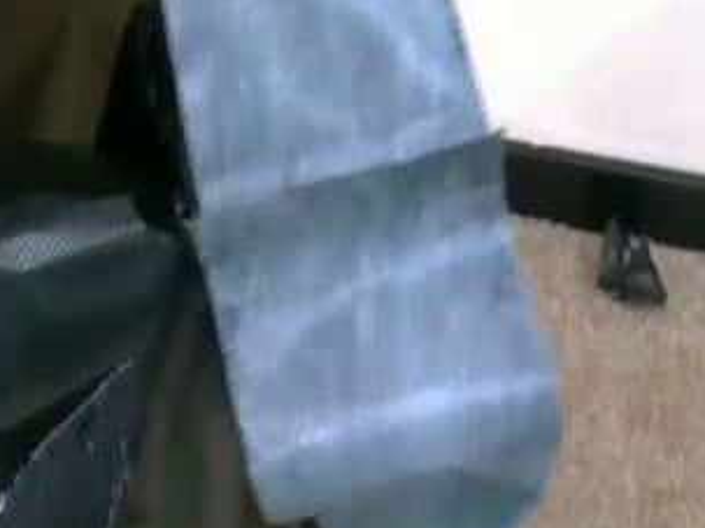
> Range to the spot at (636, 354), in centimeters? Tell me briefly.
The distance from the camera to the spot at (636, 354) is 53.4 cm.
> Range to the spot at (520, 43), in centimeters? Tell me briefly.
The distance from the camera to the spot at (520, 43) is 52.8 cm.
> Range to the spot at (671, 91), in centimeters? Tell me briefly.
The distance from the camera to the spot at (671, 91) is 53.3 cm.
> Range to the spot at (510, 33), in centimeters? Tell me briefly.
The distance from the camera to the spot at (510, 33) is 52.6 cm.
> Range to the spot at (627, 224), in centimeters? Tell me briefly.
The distance from the camera to the spot at (627, 224) is 59.0 cm.
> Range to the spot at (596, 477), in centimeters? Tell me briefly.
The distance from the camera to the spot at (596, 477) is 47.5 cm.
